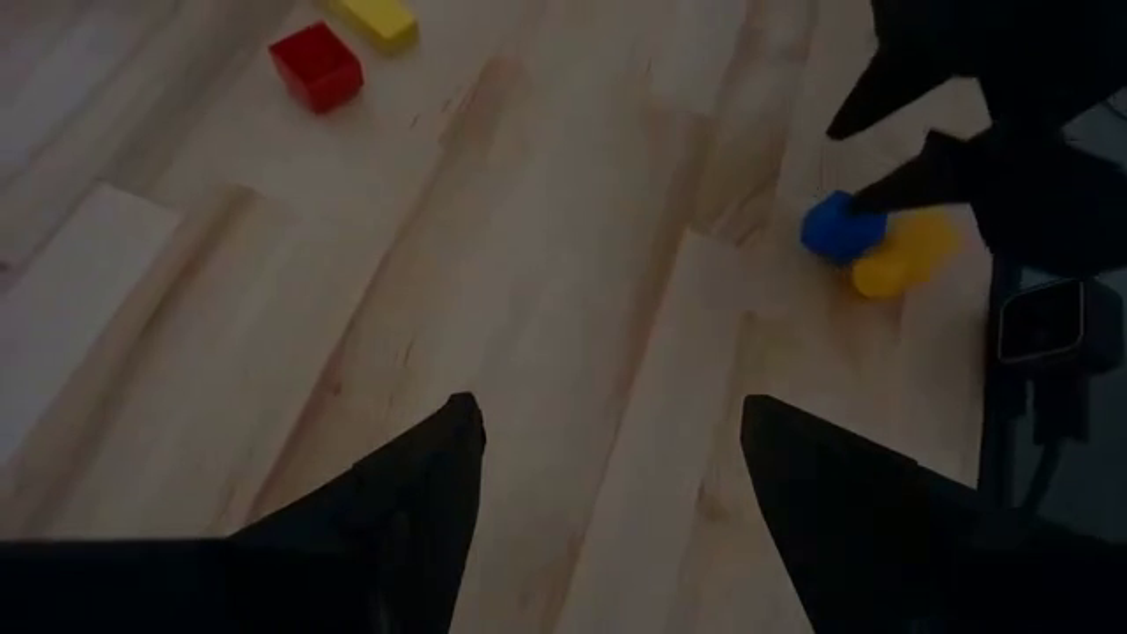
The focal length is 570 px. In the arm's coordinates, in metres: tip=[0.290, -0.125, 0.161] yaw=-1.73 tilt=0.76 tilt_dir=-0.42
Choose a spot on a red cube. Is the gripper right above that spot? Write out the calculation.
Red cube: pixel (314, 60)
Going straight down, the gripper lands at: (504, 494)
Gap right in the picture: about -0.109 m
Gap up in the picture: about 0.205 m
Picture right, in the arm's axes = (cos(yaw), sin(yaw)) = (cos(-1.73), sin(-1.73)) = (-0.159, -0.987)
Picture up, in the arm's axes = (-sin(yaw), cos(yaw)) = (0.987, -0.159)
Move = gap right * picture right + gap up * picture up = -0.109 * (-0.159, -0.987) + 0.205 * (0.987, -0.159) = (0.220, 0.075) m
Goal = tip + move = (0.290, -0.125) + (0.220, 0.075) = (0.510, -0.050) m
Length of the move = sqrt(0.220^2 + 0.075^2) = 0.232 m
Lined up (within 0.02 m)? 0.232 >= 0.02, so no
